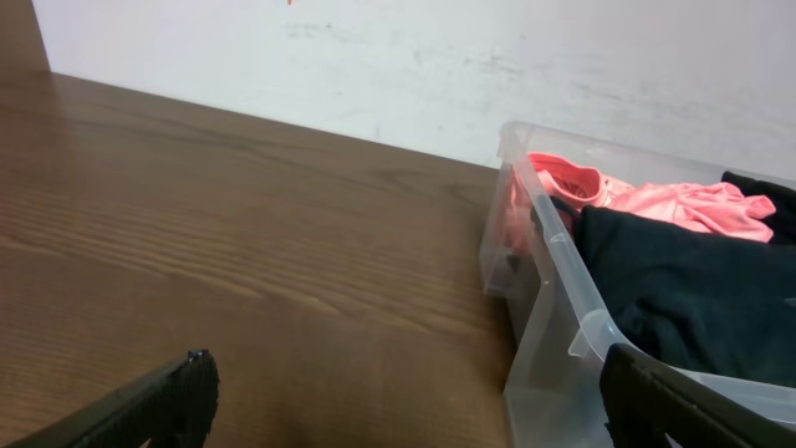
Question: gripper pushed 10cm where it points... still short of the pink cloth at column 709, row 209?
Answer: yes

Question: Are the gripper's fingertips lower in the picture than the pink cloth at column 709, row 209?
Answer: yes

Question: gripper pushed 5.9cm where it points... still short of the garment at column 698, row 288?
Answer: yes

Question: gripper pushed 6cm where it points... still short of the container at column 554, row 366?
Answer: yes

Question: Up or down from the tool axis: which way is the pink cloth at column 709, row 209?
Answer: down

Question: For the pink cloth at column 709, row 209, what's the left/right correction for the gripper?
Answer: 24.3cm right

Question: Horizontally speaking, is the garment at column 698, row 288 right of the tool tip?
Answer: yes

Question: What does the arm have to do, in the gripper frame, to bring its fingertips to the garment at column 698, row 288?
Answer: 15.8cm right, 5.1cm down and 10.5cm forward

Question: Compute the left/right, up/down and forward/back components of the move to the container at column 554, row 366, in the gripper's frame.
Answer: 8.8cm right, 10.0cm down and 9.9cm forward

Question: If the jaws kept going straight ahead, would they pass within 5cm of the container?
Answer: no

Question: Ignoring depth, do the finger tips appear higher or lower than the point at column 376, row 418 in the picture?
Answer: higher

